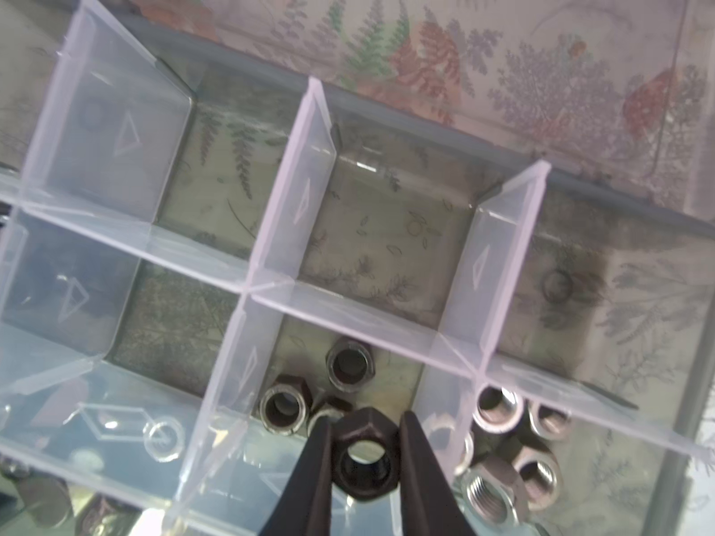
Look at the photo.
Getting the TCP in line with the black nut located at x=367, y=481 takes 1 mm right and 5 mm down.
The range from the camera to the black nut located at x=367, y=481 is 87 mm.
